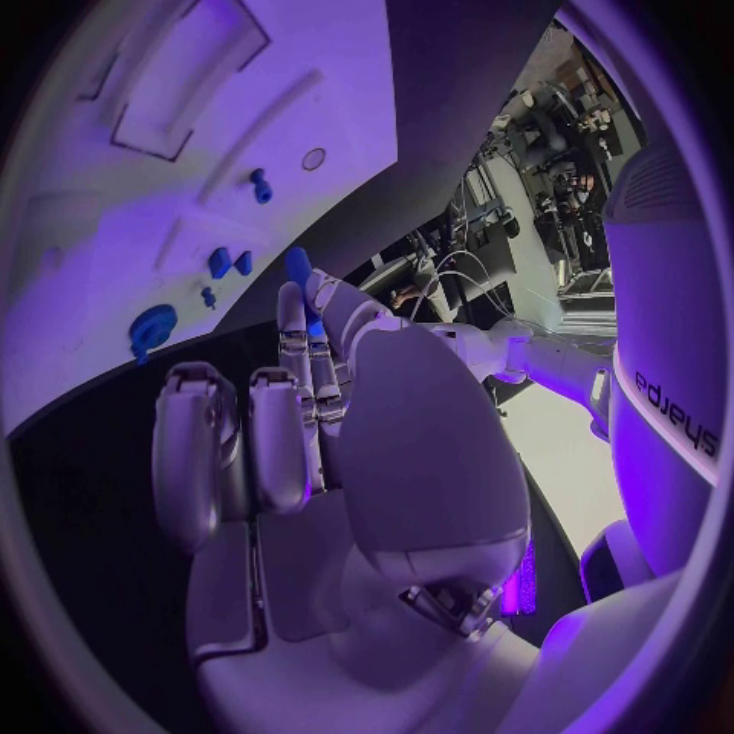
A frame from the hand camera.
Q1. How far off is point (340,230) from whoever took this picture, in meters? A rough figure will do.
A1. 0.32 m

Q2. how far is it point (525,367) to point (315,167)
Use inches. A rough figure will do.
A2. 19 in

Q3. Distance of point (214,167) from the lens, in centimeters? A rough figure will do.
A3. 9 cm

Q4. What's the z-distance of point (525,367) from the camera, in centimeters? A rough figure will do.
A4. 38 cm

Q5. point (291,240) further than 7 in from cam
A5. Yes

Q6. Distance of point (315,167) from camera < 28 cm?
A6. Yes

